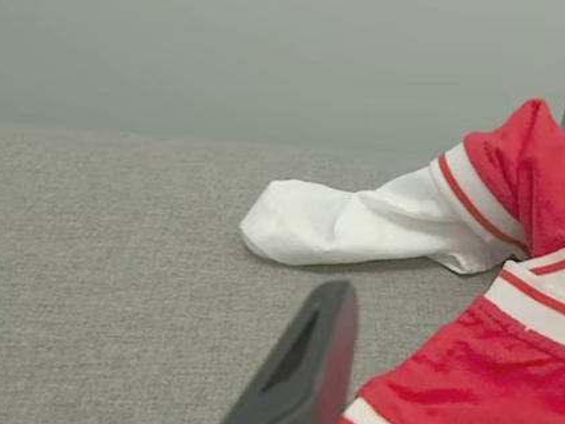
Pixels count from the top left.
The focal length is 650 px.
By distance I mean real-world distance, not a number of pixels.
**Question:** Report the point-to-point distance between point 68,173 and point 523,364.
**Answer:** ~0.241 m.

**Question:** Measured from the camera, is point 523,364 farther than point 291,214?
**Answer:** No.

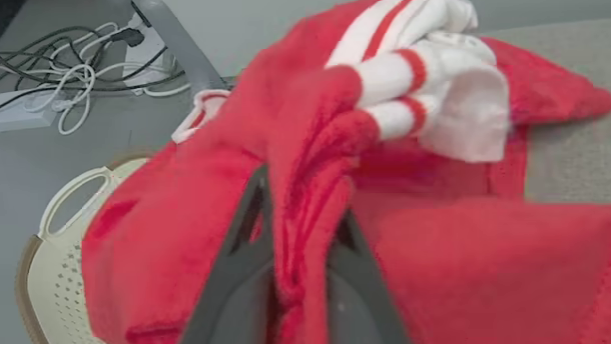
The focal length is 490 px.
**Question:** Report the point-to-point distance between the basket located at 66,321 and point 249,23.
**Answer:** ~0.440 m.

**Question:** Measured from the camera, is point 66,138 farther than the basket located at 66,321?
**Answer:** Yes.

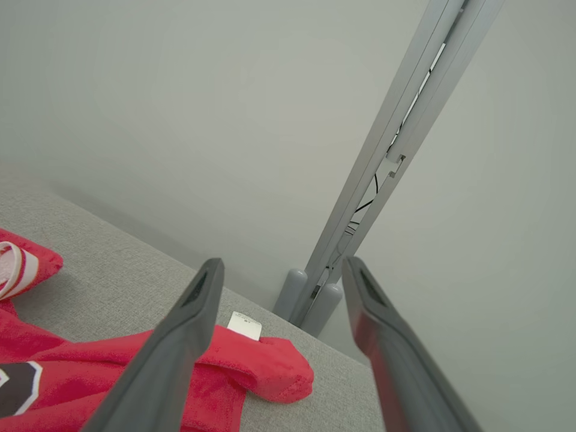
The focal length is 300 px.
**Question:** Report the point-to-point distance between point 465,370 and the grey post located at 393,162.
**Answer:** ~0.394 m.

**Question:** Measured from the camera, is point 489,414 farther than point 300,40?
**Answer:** Yes.

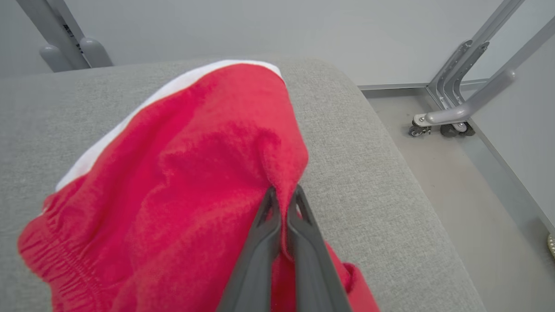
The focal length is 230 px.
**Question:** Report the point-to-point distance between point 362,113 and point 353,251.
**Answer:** ~0.156 m.

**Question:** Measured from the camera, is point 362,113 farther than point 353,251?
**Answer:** Yes.

